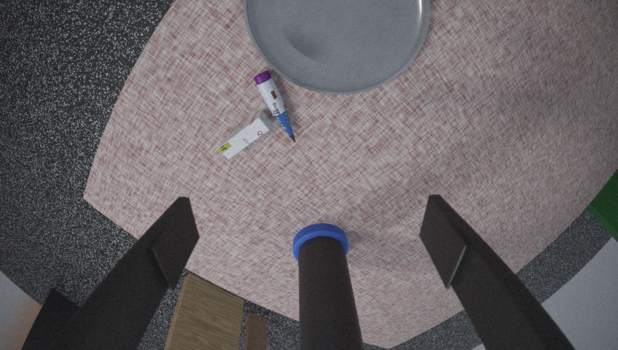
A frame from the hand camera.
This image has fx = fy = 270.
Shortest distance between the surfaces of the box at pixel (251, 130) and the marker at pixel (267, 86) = 0.9 centimetres
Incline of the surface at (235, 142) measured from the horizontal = 0°
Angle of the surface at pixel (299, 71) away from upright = 69°
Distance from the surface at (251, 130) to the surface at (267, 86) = 5.2 centimetres
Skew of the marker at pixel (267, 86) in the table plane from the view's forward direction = 19°
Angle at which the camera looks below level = 58°
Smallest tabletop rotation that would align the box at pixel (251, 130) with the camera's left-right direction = 34°
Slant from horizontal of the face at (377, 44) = 0°
